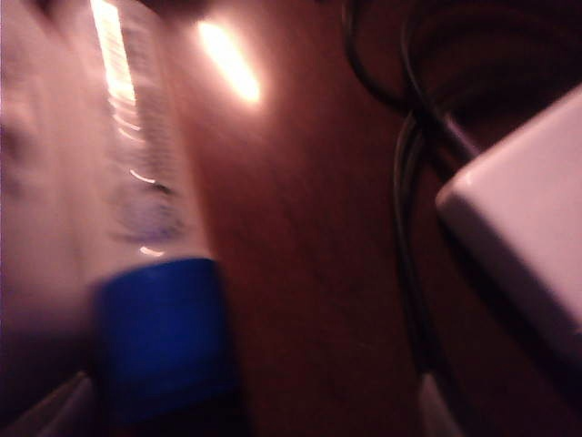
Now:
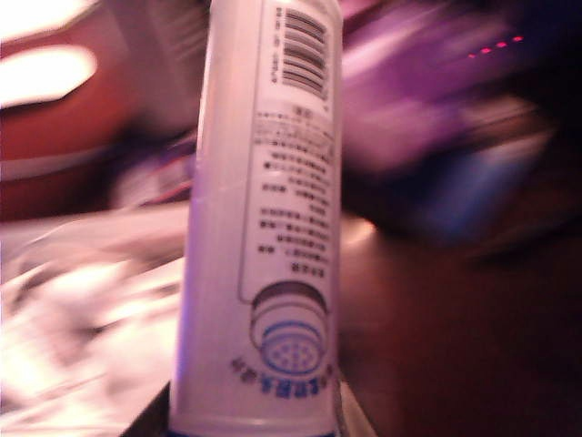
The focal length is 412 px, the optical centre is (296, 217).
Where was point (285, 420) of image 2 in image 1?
moved
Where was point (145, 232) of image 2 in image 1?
out of view
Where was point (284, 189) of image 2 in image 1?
moved
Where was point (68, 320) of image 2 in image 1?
out of view
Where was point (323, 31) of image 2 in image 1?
moved
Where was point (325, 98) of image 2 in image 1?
moved
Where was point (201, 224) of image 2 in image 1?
moved
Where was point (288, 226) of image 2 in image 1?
moved
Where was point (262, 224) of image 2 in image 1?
moved
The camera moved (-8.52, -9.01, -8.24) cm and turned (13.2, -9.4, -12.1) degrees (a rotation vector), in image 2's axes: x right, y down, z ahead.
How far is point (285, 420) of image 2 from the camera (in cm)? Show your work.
Same point in image 1: it moved, so can't triangulate
Depth by eye ≈ 7.7 cm
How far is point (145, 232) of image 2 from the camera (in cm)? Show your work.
Same point in image 1: out of view, so can't triangulate
Depth by eye ≈ 24.0 cm
